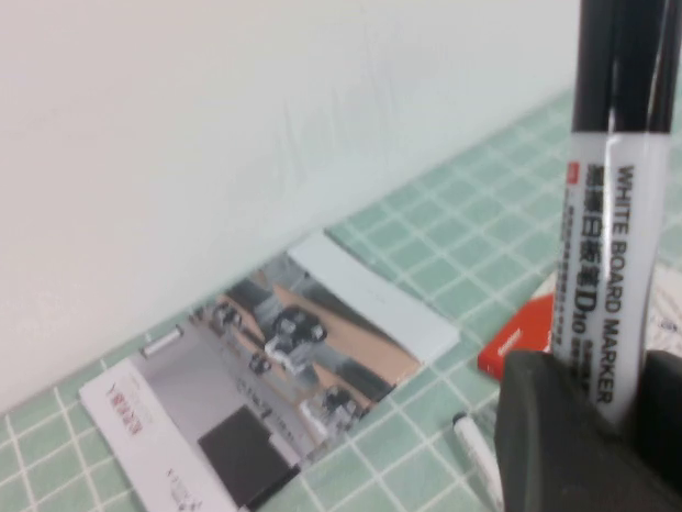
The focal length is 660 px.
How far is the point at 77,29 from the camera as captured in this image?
1.558 ft

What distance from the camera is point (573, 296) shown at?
0.112m

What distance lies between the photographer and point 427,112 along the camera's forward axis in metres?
0.695

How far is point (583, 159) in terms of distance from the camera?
0.106 meters

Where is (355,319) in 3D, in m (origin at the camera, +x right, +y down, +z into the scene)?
(0.013, 0.060, 0.626)

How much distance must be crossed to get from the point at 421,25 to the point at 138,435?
0.449 metres

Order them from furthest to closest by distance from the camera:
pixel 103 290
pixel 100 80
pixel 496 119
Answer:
pixel 496 119 → pixel 103 290 → pixel 100 80

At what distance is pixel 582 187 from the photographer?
0.107m

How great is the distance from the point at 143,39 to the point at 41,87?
0.082 m

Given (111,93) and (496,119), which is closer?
(111,93)

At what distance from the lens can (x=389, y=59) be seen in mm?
631

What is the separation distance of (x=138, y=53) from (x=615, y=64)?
0.468 m

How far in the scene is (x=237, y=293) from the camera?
68.2 cm

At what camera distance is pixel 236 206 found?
0.634m

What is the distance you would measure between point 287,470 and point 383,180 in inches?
13.02

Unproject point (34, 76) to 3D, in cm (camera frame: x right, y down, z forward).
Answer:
(-21.8, -12.8, 47.8)

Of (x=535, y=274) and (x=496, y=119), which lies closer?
(x=535, y=274)

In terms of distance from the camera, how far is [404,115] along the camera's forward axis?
68.1cm

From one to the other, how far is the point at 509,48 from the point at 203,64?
336 mm

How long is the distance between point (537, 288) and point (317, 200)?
232 mm

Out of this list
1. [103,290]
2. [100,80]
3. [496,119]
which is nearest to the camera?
[100,80]

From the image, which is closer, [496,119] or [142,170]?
[142,170]

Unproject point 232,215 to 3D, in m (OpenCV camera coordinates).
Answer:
(-0.104, -0.039, 0.639)
